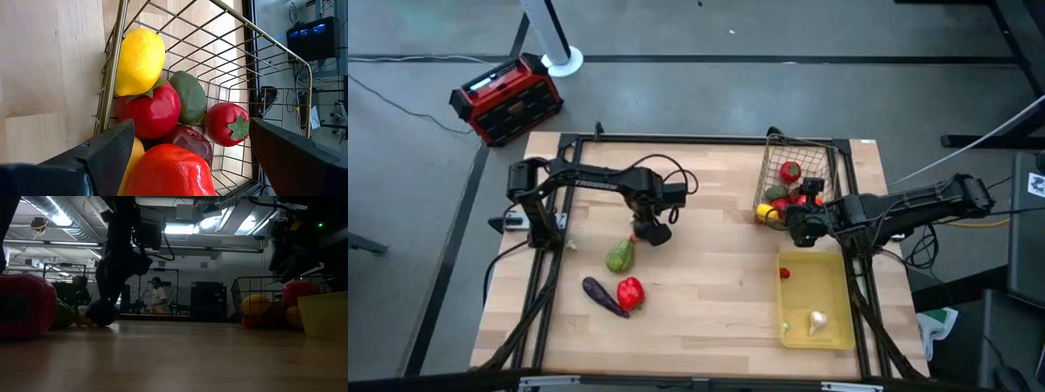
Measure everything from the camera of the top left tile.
[request] what correction lines the end effector up with the lemon near (140, 60)? horizontal and vertical
[reply] 0.041 metres left and 0.032 metres up.
[request] if the hand moves 0.049 metres straight ahead, does it still fall short of the green avocado near (189, 97)
Write 1 for yes and 0 for no.
[reply] 1
[request] How far forward along the gripper's pointing direction does the lemon near (140, 60) sit relative to the gripper's fingertips?
[reply] Approx. 0.064 metres.
[request] If the jaws kept going straight ahead, would they pass within 0.05 metres of the green avocado near (189, 97)? Write 1 for yes and 0 for no.
[reply] 1
